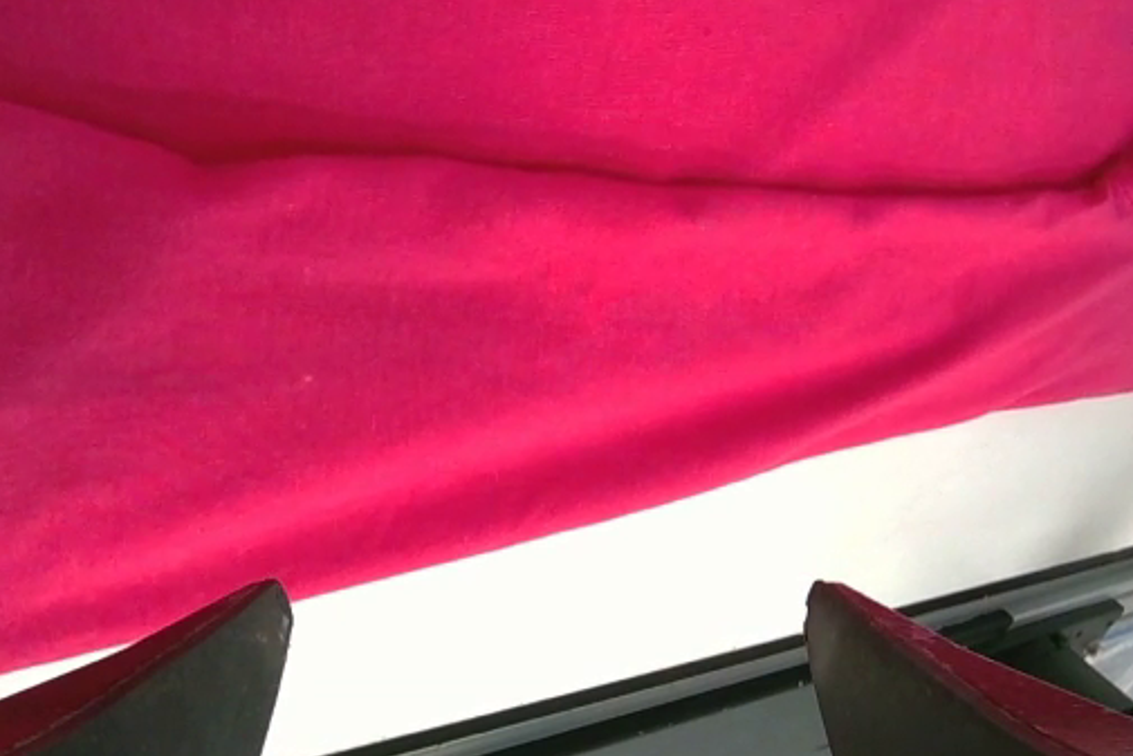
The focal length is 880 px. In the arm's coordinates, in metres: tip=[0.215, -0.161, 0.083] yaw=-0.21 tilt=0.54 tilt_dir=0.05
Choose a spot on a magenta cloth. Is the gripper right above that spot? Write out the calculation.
Magenta cloth: pixel (326, 268)
Where the gripper would land: (376, 409)
Offset right in the image ≈ -0.004 m
Offset up in the image ≈ 0.035 m
Image right, in the arm's axes = (cos(yaw), sin(yaw)) = (cos(-0.21), sin(-0.21)) = (0.978, -0.208)
Image up, in the arm's axes = (-sin(yaw), cos(yaw)) = (0.208, 0.978)
Move = offset right × image right + offset up × image up = -0.004 × (0.978, -0.208) + 0.035 × (0.208, 0.978) = (0.003, 0.035) m
Target = tip + move = (0.215, -0.161) + (0.003, 0.035) = (0.218, -0.126) m
Distance to move = √(0.003² + 0.035²) = 0.035 m
Lined up (within 0.02 m)? 0.035 ≥ 0.02, so no
